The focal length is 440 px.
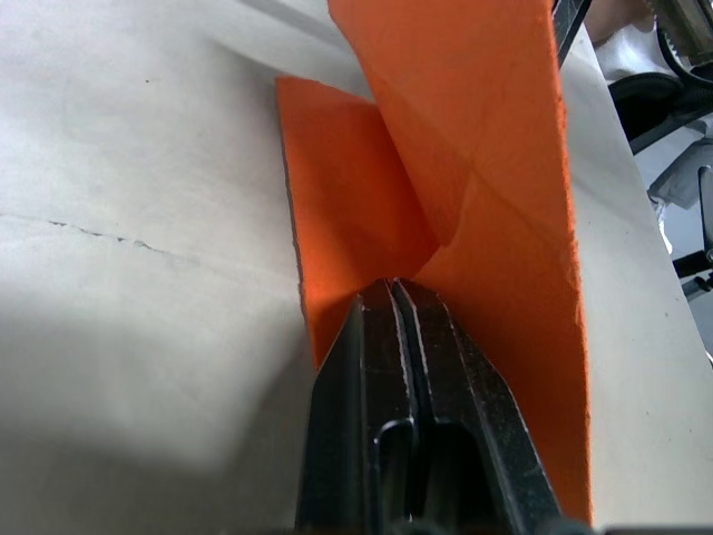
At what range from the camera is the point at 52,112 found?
0.09 metres

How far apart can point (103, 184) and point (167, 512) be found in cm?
6.3

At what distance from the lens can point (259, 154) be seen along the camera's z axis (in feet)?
0.36

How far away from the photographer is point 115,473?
6.7 cm

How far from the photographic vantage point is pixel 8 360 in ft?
0.23

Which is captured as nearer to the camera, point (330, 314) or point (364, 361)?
point (364, 361)

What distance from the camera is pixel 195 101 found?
0.11 metres

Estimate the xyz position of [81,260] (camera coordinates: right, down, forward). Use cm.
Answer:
(-5.1, -0.1, 8.0)

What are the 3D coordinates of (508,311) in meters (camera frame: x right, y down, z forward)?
(0.025, 0.007, 0.072)

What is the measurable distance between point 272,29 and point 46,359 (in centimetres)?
12.1

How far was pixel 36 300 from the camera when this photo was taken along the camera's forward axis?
0.243 ft

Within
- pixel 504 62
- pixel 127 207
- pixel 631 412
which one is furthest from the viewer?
pixel 631 412

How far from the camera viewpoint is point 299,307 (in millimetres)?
93

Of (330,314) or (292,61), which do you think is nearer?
(330,314)

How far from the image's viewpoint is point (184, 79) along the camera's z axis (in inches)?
4.52

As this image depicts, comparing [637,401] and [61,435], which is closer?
[61,435]

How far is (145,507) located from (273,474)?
0.066ft

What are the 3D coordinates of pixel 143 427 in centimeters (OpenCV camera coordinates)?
(-3.5, 2.6, 7.1)

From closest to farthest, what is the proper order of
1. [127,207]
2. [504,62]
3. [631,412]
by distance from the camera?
[504,62], [127,207], [631,412]

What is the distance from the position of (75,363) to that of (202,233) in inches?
1.35

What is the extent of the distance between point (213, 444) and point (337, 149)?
0.247ft

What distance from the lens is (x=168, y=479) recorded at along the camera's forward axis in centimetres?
6.9
